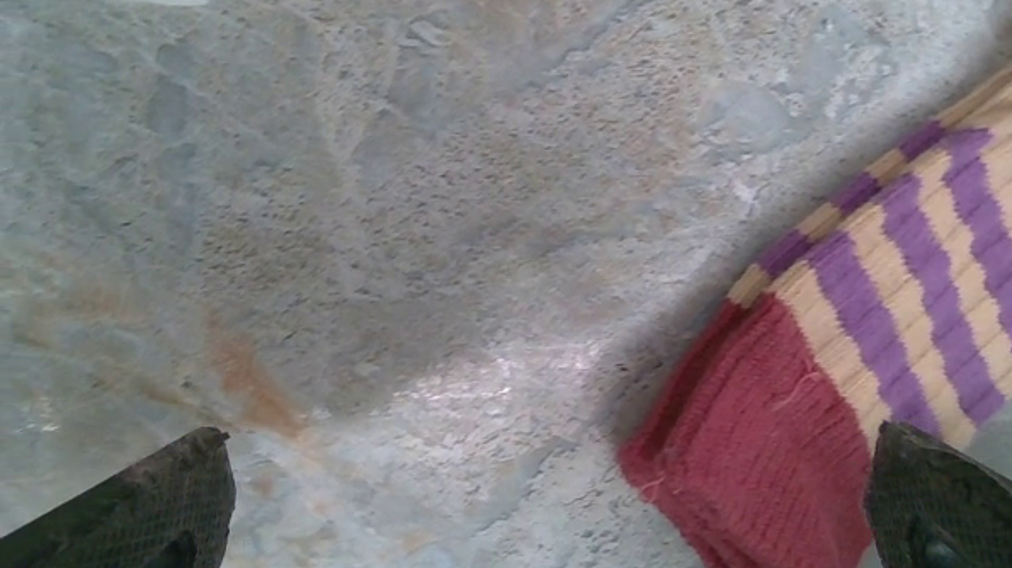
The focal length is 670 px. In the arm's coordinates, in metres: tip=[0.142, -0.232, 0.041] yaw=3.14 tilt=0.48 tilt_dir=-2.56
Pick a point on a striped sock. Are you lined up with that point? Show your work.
Striped sock: at (915, 301)
Spot straight below the gripper: (475, 367)
Gap right in the image ≈ 0.101 m
Gap up in the image ≈ 0.003 m
Image right, in the arm's axes = (cos(yaw), sin(yaw)) = (cos(3.14), sin(3.14)) = (-1.000, 0.002)
Image up, in the arm's axes = (-sin(yaw), cos(yaw)) = (-0.002, -1.000)
Move = gap right × image right + gap up × image up = 0.101 × (-1.000, 0.002) + 0.003 × (-0.002, -1.000) = (-0.101, -0.003) m
New position = tip + move = (0.142, -0.232) + (-0.101, -0.003) = (0.041, -0.235) m
Distance to move = √((-0.101)² + (-0.003)²) = 0.101 m
Lined up (within 0.02 m)? 0.101 ≥ 0.02, so no
